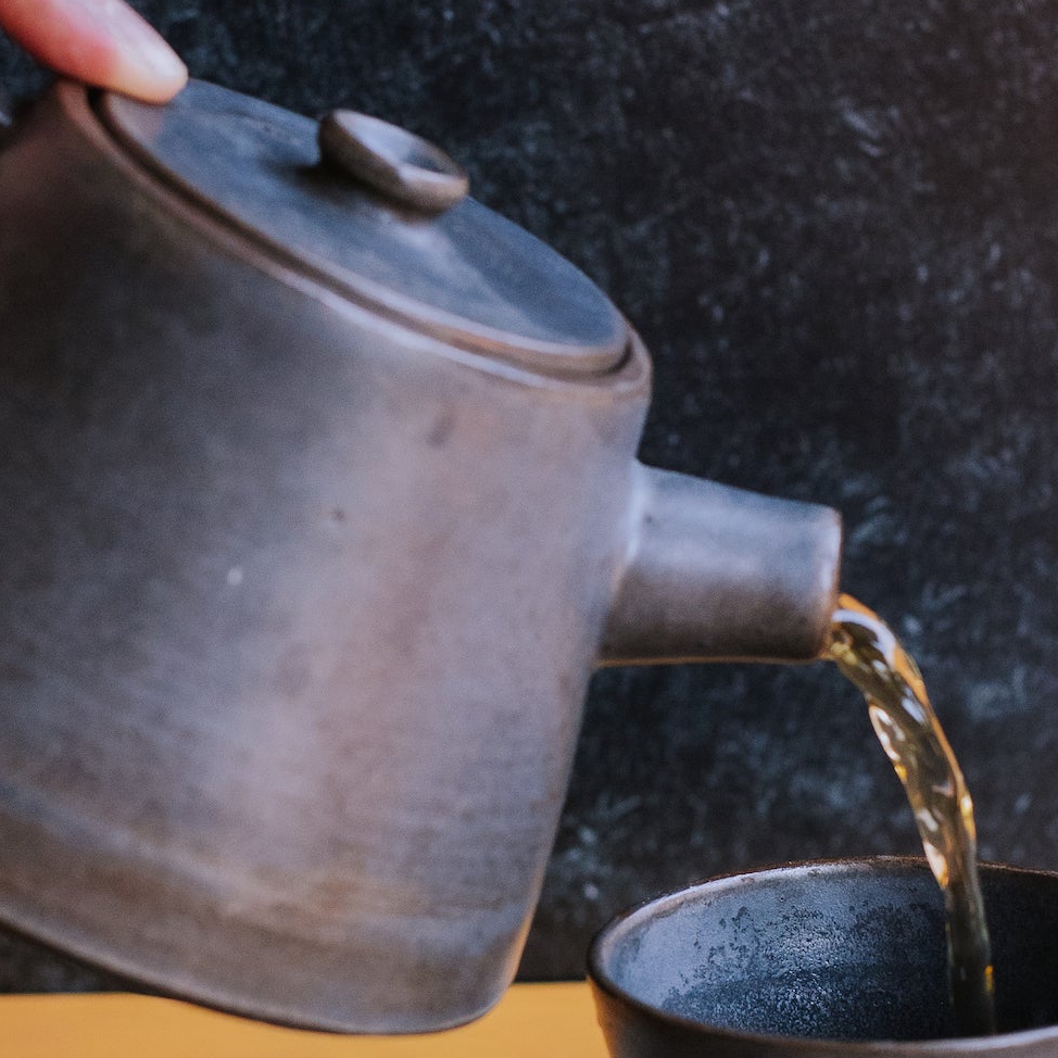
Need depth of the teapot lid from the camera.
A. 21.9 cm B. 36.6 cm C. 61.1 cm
C

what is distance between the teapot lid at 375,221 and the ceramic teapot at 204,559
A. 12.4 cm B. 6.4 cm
B

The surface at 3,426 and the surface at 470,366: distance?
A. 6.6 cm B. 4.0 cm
A

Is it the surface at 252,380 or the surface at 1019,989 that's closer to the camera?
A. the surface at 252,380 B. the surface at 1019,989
A

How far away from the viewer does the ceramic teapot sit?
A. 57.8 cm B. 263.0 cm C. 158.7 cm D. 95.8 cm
A

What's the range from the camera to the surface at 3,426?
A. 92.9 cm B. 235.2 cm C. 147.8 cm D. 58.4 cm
D

